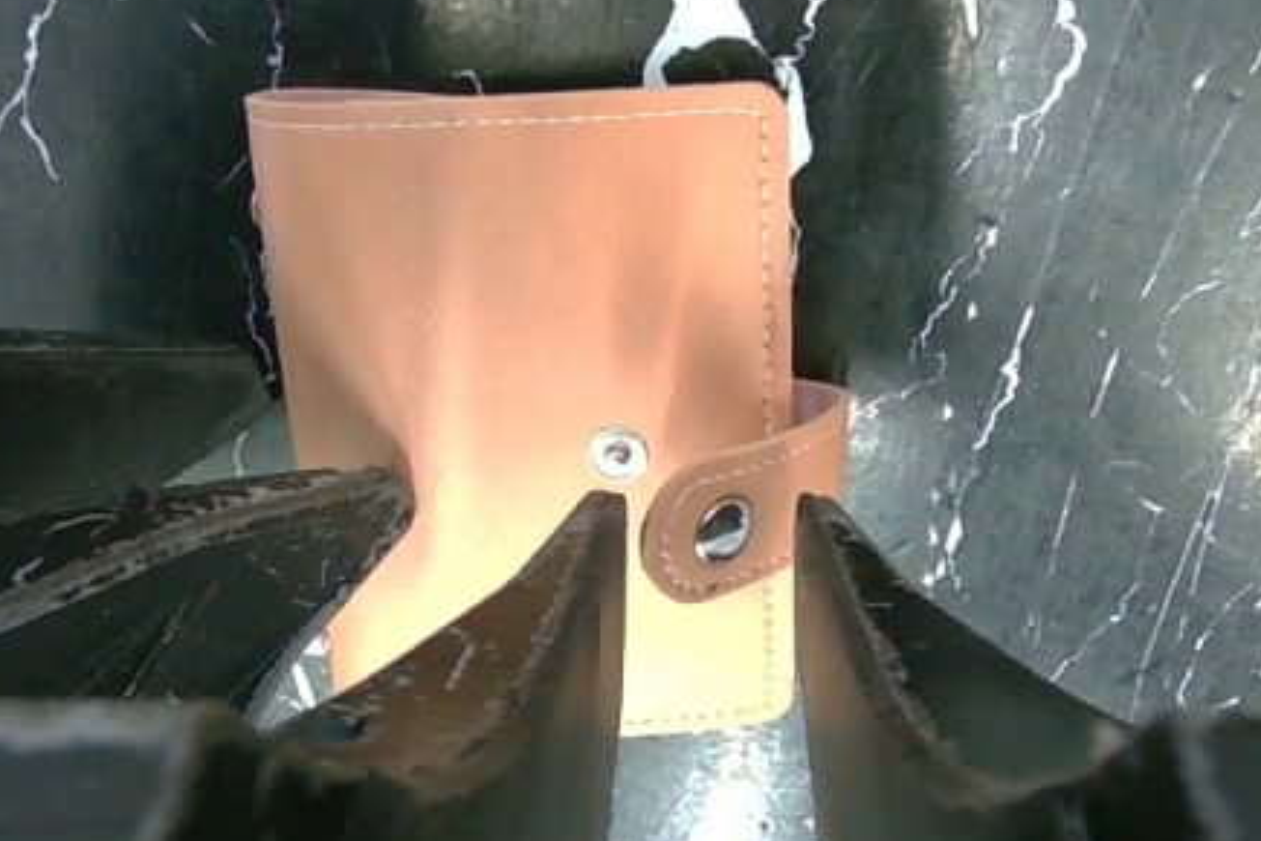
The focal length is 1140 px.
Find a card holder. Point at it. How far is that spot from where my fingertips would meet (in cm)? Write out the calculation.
Where the fingertips would meet: pixel (714, 531), depth: about 14.9 cm
Card holder: pixel (531, 291), depth: about 15.4 cm
Forward = object depth - fingertip depth = 15.4 - 14.9 = 0.5 cm
Right of the fingertips: about -2.5 cm
Down from the fingertips: about -3.2 cm
Total distance = sqrt(forward^2 + right^2 + down^2) = sqrt(0.5^2 + (-2.5)^2 + (-3.2)^2) = 4.1 cm
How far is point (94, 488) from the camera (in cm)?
16.5
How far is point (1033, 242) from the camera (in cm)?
16.9
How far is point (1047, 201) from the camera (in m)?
0.17
